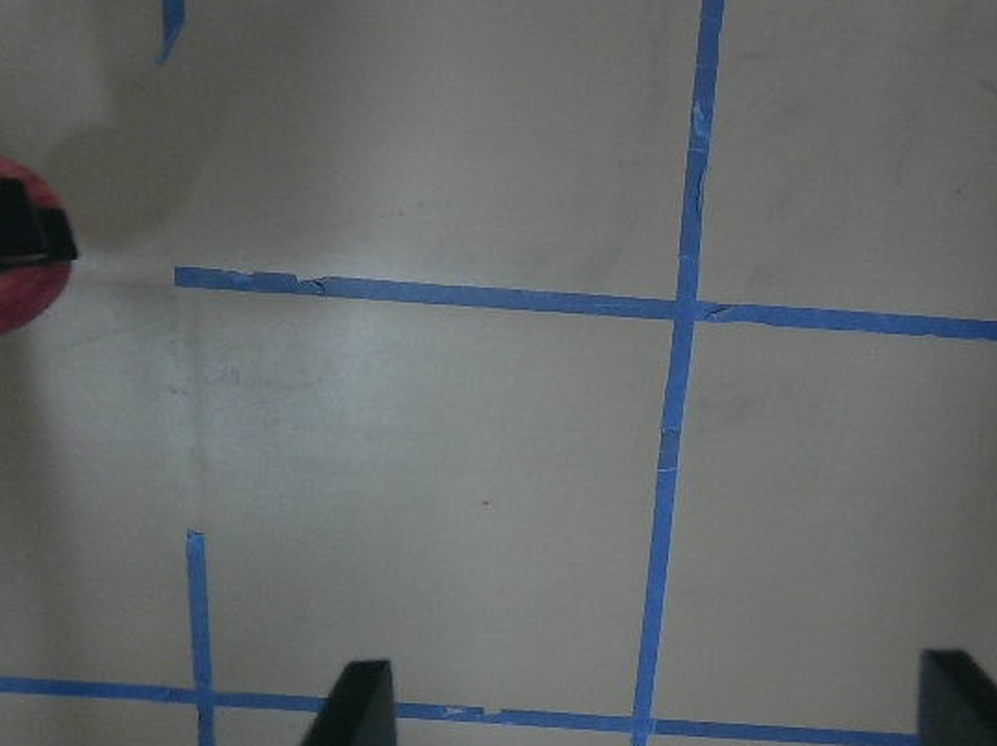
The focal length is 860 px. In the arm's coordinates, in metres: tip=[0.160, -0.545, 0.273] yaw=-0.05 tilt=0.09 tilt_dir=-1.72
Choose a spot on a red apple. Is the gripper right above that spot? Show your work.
Red apple: at (23, 294)
Where the gripper would land: (616, 370)
Error right in the picture ≈ -0.229 m
Error up in the picture ≈ 0.055 m
Picture right, in the arm's axes = (cos(yaw), sin(yaw)) = (cos(-0.05), sin(-0.05)) = (0.999, -0.050)
Picture up, in the arm's axes = (-sin(yaw), cos(yaw)) = (0.050, 0.999)
Move = error right × picture right + error up × picture up = -0.229 × (0.999, -0.050) + 0.055 × (0.050, 0.999) = (-0.226, 0.066) m
Goal = tip + move = (0.160, -0.545) + (-0.226, 0.066) = (-0.066, -0.479) m
Distance to move = √((-0.226)² + 0.066²) = 0.235 m
Lined up (within 0.02 m)? 0.235 ≥ 0.02, so no
